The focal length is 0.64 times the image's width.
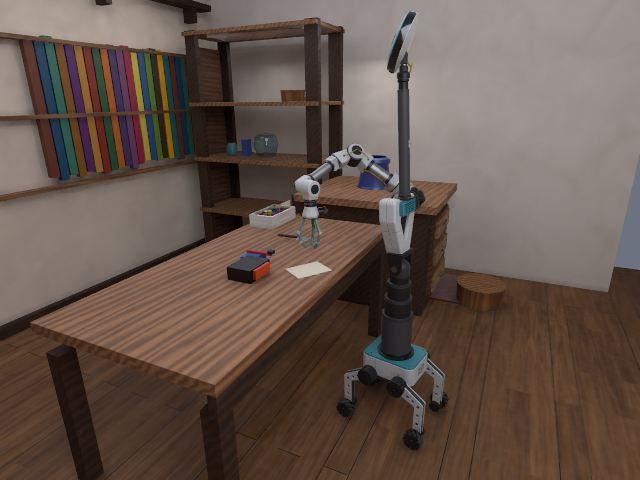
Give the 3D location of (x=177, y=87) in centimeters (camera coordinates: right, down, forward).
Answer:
(-149.7, -160.2, 438.5)

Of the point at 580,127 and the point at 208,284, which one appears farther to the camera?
the point at 580,127

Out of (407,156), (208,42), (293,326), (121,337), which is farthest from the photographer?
(208,42)

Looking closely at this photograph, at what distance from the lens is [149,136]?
162.63 inches

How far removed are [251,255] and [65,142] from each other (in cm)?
220.2

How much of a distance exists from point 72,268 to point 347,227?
250.0 cm

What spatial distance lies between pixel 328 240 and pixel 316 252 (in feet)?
0.754

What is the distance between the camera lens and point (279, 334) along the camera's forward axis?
166.7 centimetres

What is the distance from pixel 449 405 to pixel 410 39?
6.460 feet

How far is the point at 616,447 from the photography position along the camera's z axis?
2130 mm

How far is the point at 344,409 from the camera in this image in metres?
2.330

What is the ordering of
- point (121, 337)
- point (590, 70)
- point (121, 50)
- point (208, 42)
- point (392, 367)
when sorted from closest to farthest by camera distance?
point (121, 337), point (392, 367), point (590, 70), point (121, 50), point (208, 42)

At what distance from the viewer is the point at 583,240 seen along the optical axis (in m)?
3.775

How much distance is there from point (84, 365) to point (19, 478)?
2.996 ft

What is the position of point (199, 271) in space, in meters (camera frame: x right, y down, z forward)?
(-0.635, 0.166, 2.197)

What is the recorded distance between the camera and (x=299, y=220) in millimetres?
3103

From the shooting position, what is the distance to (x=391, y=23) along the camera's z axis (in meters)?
3.936

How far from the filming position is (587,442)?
216.3 cm

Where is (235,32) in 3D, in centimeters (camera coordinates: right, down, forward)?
(-78.5, -192.8, 387.8)

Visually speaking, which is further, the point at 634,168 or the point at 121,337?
the point at 634,168

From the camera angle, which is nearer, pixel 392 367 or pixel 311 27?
pixel 392 367

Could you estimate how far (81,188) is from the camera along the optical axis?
143.35 inches

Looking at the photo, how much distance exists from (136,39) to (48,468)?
3590mm
